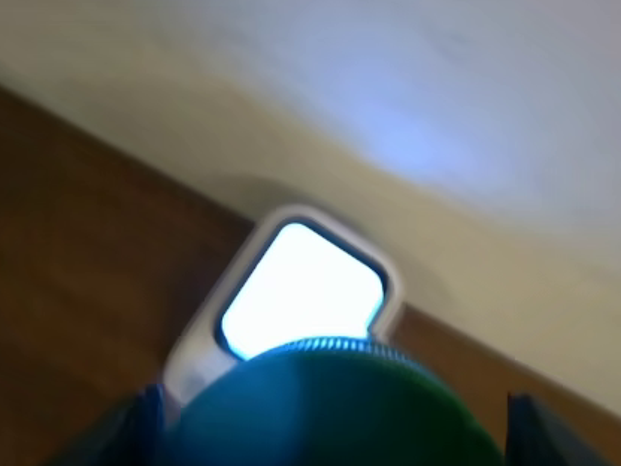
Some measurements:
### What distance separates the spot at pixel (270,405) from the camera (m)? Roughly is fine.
Close to 0.07 m.

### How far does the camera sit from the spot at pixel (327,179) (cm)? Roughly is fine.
It's about 32 cm away.

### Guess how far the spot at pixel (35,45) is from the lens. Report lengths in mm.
The depth is 339 mm.

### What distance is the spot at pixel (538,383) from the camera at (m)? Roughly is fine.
Around 0.37 m.

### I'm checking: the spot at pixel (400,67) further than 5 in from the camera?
Yes

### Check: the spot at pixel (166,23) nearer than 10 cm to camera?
No

